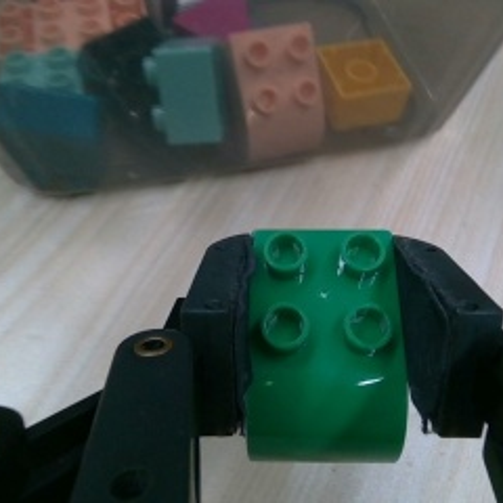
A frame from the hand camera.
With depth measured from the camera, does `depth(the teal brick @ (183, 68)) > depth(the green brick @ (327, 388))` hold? yes
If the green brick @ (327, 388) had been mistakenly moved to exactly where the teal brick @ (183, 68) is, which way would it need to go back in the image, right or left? right
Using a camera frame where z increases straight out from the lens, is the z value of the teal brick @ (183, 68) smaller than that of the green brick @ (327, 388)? no
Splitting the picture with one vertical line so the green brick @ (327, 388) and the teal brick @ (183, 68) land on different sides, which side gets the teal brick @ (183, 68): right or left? left
